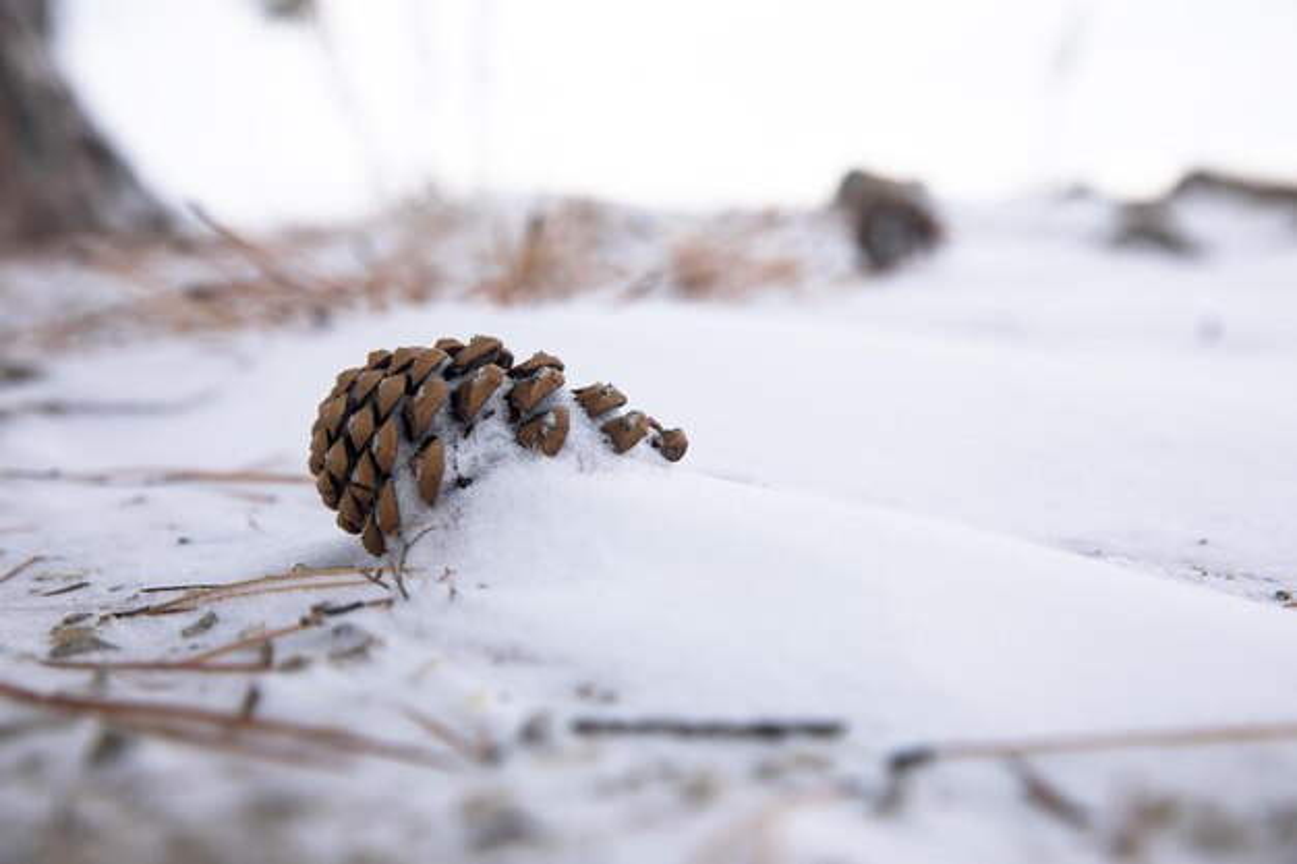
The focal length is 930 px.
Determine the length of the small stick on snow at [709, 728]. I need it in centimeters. 3.7 cm.
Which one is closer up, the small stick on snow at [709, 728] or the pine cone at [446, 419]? The small stick on snow.
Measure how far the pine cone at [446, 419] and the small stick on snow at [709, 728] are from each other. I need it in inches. 3.6 in.
